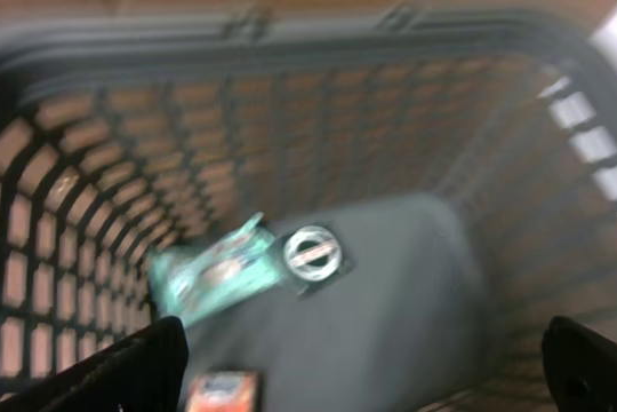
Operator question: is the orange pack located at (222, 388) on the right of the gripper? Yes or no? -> No.
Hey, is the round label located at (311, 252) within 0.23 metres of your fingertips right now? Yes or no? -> No.
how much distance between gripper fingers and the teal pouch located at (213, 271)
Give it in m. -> 0.298 metres.
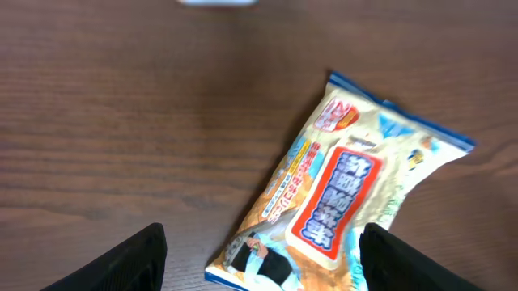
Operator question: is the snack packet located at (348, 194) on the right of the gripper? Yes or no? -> Yes.
